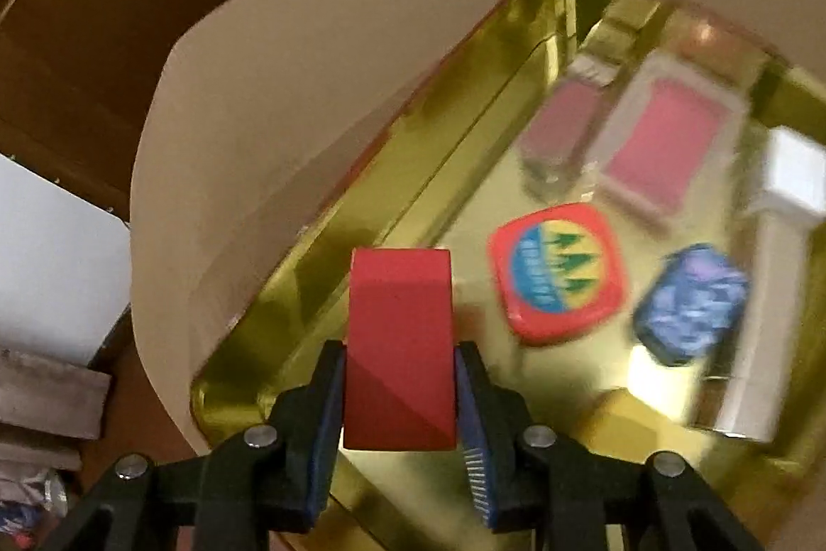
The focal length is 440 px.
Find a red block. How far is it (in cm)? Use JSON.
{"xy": [399, 397], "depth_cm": 10.8}
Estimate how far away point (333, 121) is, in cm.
24.4
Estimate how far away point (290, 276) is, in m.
0.18
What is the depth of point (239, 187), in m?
0.26
